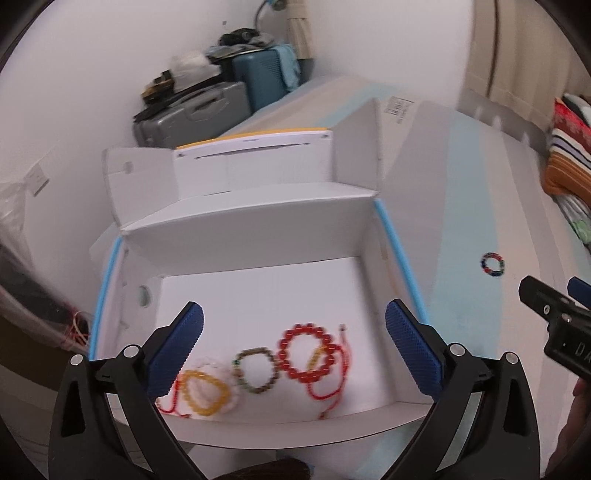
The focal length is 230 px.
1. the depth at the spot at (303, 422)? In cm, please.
20.4 centimetres
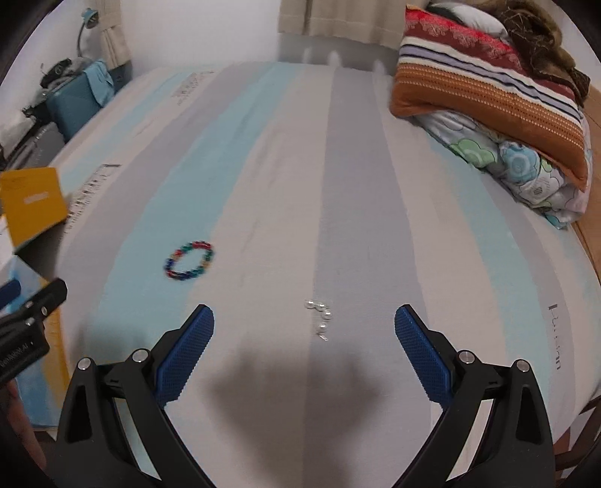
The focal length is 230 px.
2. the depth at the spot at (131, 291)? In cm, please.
24.1 centimetres
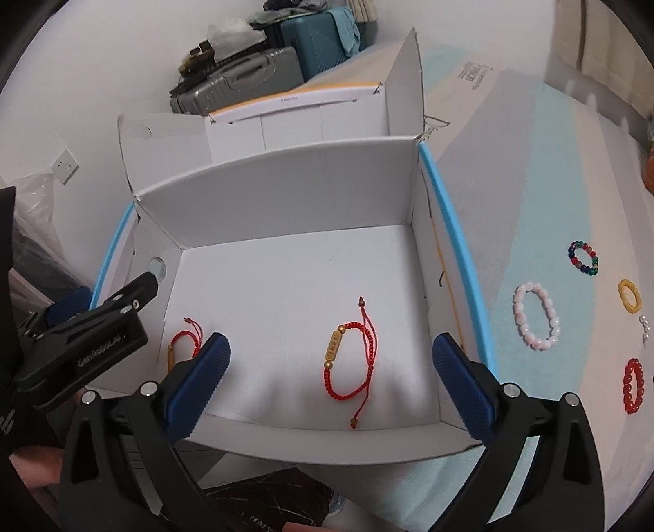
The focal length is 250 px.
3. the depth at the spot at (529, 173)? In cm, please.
32.7 centimetres
